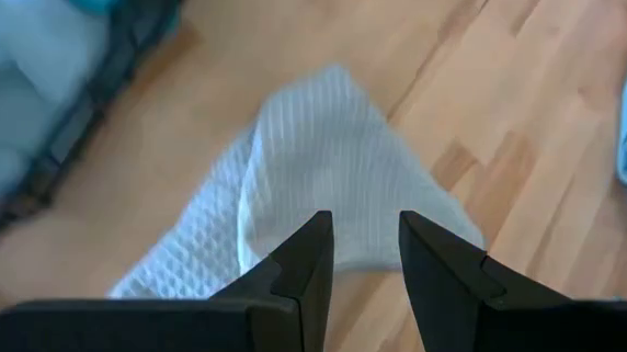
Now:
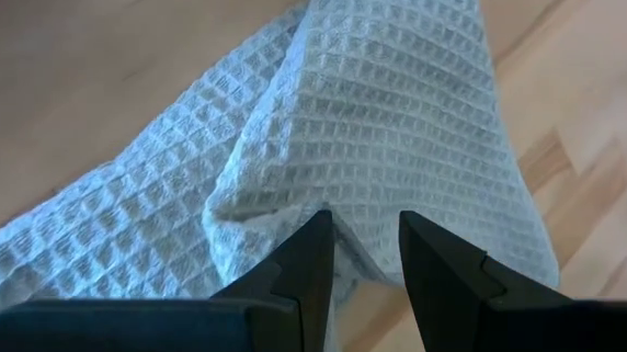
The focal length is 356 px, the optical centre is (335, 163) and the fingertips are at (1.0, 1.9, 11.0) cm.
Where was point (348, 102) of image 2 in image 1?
[293, 162]
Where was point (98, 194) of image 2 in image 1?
[170, 245]
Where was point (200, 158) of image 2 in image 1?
[218, 216]
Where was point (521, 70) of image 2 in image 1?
[413, 111]
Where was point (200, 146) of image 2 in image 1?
[216, 209]
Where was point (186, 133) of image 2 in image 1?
[208, 204]
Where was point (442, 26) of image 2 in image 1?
[337, 107]
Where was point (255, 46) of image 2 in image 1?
[235, 147]
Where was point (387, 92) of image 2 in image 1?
[316, 151]
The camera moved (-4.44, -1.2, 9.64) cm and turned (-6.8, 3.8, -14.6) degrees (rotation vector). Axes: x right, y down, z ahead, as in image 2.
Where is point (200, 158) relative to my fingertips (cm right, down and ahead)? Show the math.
In image 1: (218, 216)
Lens distortion: small
Without the rotation = (218, 216) rotated by (6.8, -3.8, 14.6) degrees = (188, 140)
Disparity in y = 140 - 158 = -18 px
Pixels from centre = 140 - 163 = -23 px
Depth = (focal length * move down - pixels from centre * move ahead) / disparity = (356 * (-1.2) - (-23) * 9.64) / (-18) = (-427.2 - (-221.72)) / (-18) = -205.48 / (-18) = 11.4 cm
Right of the camera = (x - centre x) * depth / focal length = (200 - 335) * 11.4 / 356 = -4.3 cm
Down from the camera = (y - centre y) * depth / focal length = (158 - 163) * 11.4 / 356 = -0.2 cm
From the fingertips = (right, down, depth) - fingertips = (-4.3, -0.2, 11.4) - (1.0, 1.9, 11.0) = (-5.3, -2.1, 0.4) cm
Would closing now pinch that exact spot? no
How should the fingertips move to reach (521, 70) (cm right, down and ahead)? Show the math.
In image 1: (413, 111)
Lens distortion: small
Without the rotation = (413, 111) rotated by (6.8, -3.8, 14.6) degrees = (406, 87)
Disparity in x = 406 - 521 = -115 px
Pixels from centre = 406 - 335 = 71 px
Depth = (focal length * move right - pixels from centre * move ahead) / disparity = (356 * (-4.44) - 71 * 9.64) / (-115) = (-1580.64 - 684.44) / (-115) = -2265.08 / (-115) = 19.7 cm
Right of the camera = (x - centre x) * depth / focal length = (521 - 335) * 19.7 / 356 = 10.3 cm
Down from the camera = (y - centre y) * depth / focal length = (70 - 163) * 19.7 / 356 = -5.1 cm
From the fingertips = (right, down, depth) - fingertips = (10.3, -5.1, 19.7) - (1.0, 1.9, 11.0) = (9.3, -7.0, 8.7) cm
Would closing now pinch that exact spot? no
